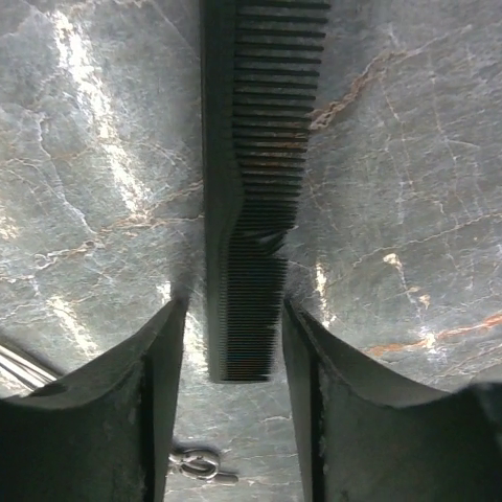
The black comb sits 88 mm from the gripper's fingertips.
